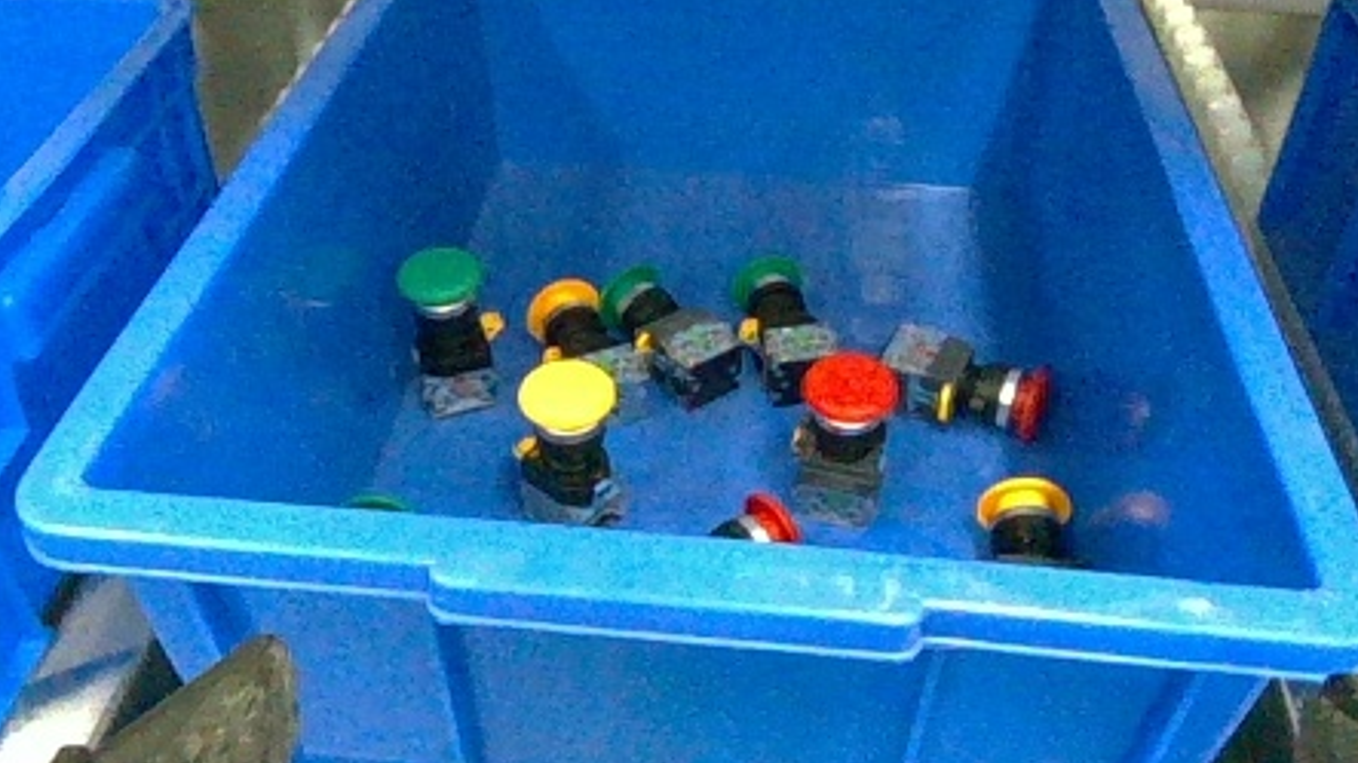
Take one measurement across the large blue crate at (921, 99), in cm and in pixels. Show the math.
Actual size: about 34.3 cm
Opposite edges: (140, 315), (1312, 422)
Apparent size = sqrt((1312 - 140)^2 + (422 - 315)^2) = 1177 px
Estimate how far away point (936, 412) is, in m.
0.581
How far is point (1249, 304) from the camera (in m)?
0.388
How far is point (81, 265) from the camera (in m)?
0.480
